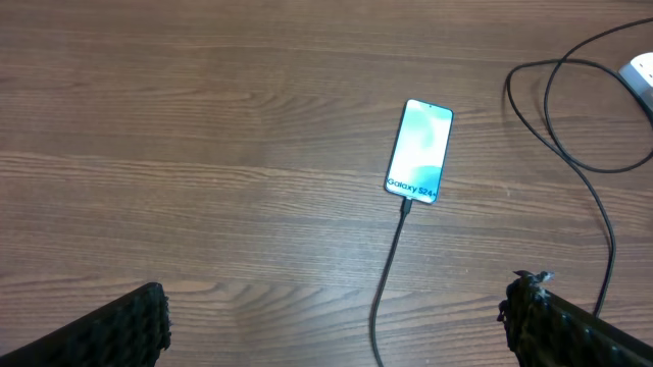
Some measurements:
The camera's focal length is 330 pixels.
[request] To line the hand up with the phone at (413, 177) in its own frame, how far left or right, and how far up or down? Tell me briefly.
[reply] Move 12.4 cm to the right and 13.0 cm down.
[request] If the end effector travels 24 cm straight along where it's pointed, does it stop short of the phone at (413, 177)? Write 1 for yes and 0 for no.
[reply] 1
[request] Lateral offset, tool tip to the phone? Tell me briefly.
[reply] I'd say 12.4 cm to the right.
